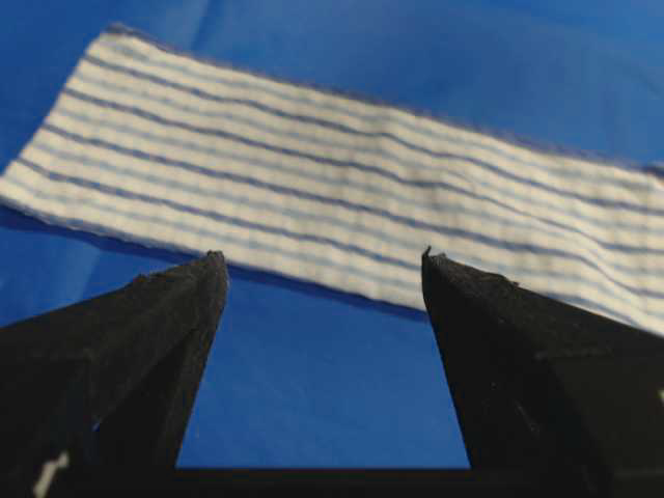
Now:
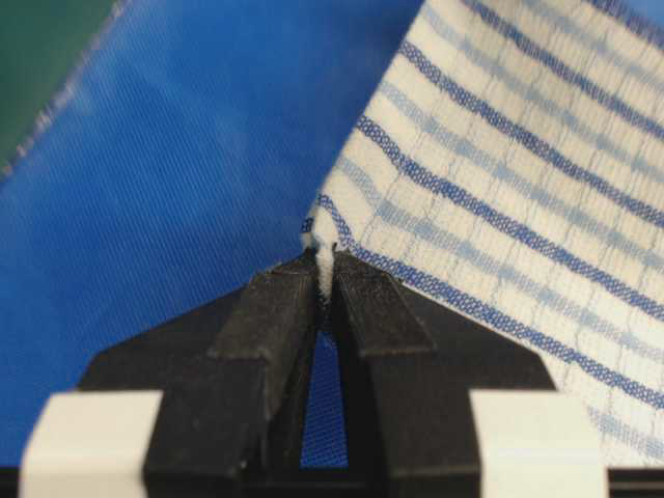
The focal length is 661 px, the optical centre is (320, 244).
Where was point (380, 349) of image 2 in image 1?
on the gripper
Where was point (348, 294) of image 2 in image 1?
on the gripper
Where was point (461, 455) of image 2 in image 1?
on the gripper
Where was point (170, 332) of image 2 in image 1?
on the gripper
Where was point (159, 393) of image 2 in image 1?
on the gripper
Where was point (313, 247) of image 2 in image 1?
moved
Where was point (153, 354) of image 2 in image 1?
on the gripper
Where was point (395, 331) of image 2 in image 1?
on the gripper
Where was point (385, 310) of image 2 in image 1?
on the gripper
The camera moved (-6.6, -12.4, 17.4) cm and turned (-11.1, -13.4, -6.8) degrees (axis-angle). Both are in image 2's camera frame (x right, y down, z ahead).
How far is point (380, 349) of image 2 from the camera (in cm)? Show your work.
Same point in image 1: it moves with the camera, so can't triangulate
Depth ~ 9.6 cm
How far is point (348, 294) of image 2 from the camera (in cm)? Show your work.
Same point in image 1: it moves with the camera, so can't triangulate
Depth ~ 12.4 cm
